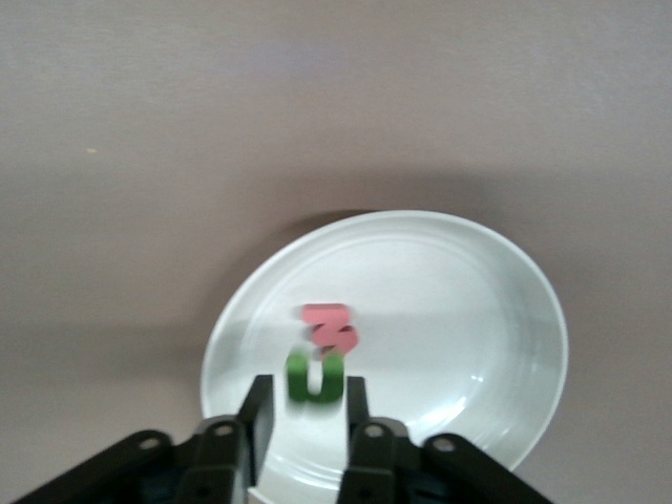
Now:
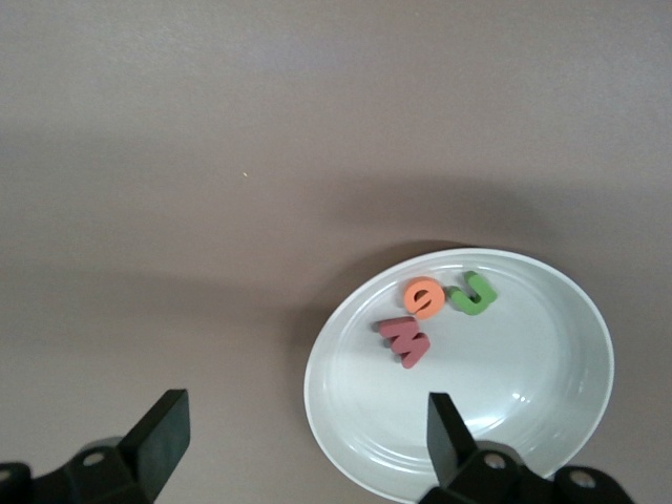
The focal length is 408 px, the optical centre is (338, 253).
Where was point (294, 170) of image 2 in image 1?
[167, 138]
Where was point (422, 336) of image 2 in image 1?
[349, 329]
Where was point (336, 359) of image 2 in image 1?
[249, 366]
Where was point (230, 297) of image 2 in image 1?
[110, 304]
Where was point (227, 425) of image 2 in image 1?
hidden
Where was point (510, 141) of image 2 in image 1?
[424, 84]
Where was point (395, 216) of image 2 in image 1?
[300, 186]
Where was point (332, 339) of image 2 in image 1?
[239, 342]
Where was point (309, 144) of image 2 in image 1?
[181, 103]
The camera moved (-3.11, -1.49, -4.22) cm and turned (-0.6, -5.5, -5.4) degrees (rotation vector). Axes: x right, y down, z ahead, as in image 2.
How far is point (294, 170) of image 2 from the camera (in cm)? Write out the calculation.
Match in image 1: (167, 138)
Lens distortion: small
Corrected for the turn = (167, 138) rotated by (0.6, 5.5, 5.4) degrees = (222, 124)
Parallax in x = 222 - 294 = -72 px
Pixels from centre = 222 - 338 = -116 px
Depth = (focal length * move right - pixels from centre * move ahead) / parallax = (408 * (-3.11) - (-116) * (-4.22)) / (-72) = (-1268.88 - 489.52) / (-72) = -1758.4 / (-72) = 24.4 cm
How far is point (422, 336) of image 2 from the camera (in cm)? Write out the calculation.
Match in image 1: (349, 329)
Lens distortion: small
Corrected for the turn = (349, 329) rotated by (0.6, 5.5, 5.4) degrees = (381, 328)
Parallax in x = 381 - 422 = -41 px
Pixels from centre = 381 - 338 = 43 px
Depth = (focal length * move right - pixels from centre * move ahead) / parallax = (408 * (-3.11) - 43 * (-4.22)) / (-41) = (-1268.88 - (-181.46)) / (-41) = -1087.42 / (-41) = 26.5 cm
